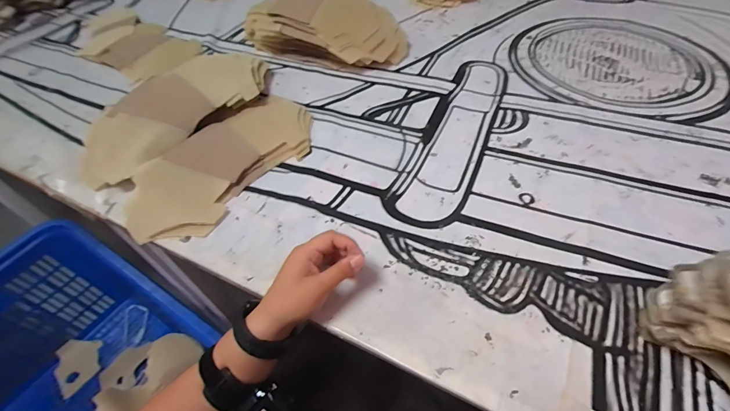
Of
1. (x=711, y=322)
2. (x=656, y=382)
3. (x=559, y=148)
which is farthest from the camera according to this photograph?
(x=559, y=148)

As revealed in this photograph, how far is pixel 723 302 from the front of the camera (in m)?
0.271

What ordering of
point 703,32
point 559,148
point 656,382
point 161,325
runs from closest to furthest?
point 656,382
point 559,148
point 703,32
point 161,325

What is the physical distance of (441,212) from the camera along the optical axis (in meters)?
0.481

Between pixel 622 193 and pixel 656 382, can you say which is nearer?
pixel 656 382

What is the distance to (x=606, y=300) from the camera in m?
0.384

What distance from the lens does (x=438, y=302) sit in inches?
15.64

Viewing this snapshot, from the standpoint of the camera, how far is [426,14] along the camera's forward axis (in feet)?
2.937

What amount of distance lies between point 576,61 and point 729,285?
1.917 feet

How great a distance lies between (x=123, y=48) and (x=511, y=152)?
0.921 m

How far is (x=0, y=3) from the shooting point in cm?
108.5

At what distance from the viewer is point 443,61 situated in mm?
738

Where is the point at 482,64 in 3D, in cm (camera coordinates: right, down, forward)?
(24.3, -29.1, 72.2)

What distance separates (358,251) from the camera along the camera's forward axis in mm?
375

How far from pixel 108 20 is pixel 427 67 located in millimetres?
975

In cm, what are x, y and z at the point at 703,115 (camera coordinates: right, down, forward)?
(55.5, -14.7, 57.3)

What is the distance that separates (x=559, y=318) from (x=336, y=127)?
1.455 ft

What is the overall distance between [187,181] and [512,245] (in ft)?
1.563

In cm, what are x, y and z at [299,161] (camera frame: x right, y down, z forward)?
(-10.8, -7.2, 57.3)

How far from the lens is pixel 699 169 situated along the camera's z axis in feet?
1.628

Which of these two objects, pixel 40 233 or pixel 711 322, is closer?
pixel 711 322

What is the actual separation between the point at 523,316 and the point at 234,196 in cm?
42.3
